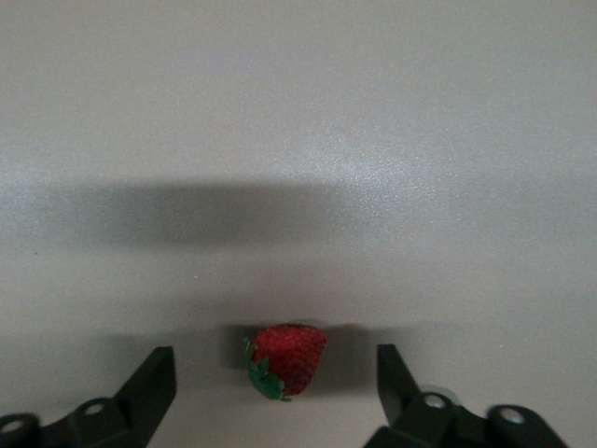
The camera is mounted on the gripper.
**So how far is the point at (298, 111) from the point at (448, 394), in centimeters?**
It comes to 15.0 cm.

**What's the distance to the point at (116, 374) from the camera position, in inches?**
About 6.5 in.

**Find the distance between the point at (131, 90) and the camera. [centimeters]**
It's about 15.8 cm away.

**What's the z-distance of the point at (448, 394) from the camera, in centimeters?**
That's 17.1 cm.

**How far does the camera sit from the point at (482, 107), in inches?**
Close to 6.4 in.

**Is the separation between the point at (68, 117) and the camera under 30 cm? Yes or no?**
Yes

